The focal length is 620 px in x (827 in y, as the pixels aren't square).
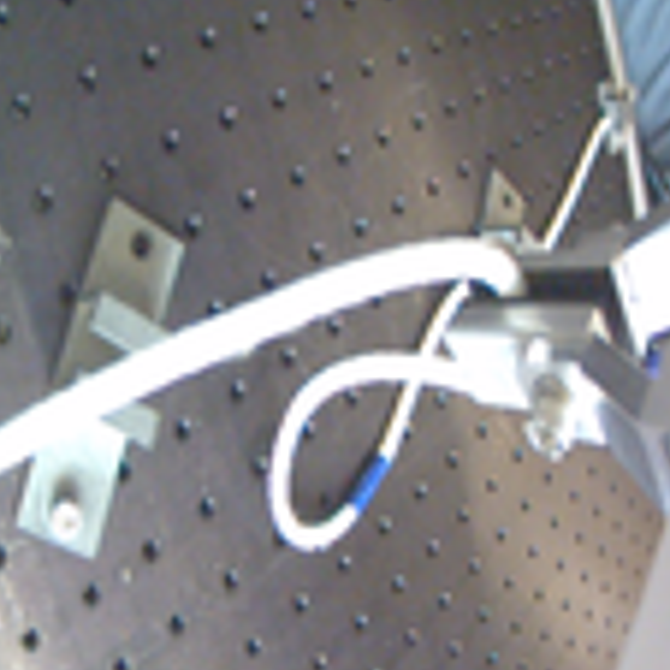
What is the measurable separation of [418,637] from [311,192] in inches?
6.64

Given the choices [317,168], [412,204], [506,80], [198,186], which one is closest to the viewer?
[198,186]

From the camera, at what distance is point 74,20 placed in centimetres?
19.4

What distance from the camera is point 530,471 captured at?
1.136 feet

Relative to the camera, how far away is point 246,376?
0.777 feet

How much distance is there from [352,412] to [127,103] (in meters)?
0.13

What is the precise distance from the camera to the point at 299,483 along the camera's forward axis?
25.2cm

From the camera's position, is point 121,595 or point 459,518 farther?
point 459,518

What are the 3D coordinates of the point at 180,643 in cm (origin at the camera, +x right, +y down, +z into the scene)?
(-5.8, 8.7, 21.9)

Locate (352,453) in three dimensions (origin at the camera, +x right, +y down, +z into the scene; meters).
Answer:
(0.008, 0.039, 0.268)

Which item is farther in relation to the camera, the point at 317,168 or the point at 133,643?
the point at 317,168

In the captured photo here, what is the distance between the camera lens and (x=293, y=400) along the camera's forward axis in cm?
25.0

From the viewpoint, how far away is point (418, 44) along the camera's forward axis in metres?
0.29

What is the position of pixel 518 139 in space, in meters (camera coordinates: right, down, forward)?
(0.106, -0.085, 0.342)

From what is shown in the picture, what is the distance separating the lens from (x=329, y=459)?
0.26 meters

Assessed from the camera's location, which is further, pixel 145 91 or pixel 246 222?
pixel 246 222

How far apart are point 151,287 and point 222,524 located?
73 millimetres

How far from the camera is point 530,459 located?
34.5cm

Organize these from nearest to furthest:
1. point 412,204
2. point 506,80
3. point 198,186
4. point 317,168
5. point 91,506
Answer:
point 91,506 → point 198,186 → point 317,168 → point 412,204 → point 506,80

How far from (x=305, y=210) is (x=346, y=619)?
135 millimetres

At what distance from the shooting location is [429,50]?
0.973 ft

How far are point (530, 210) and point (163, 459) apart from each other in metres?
0.23

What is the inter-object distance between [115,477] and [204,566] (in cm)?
4.4
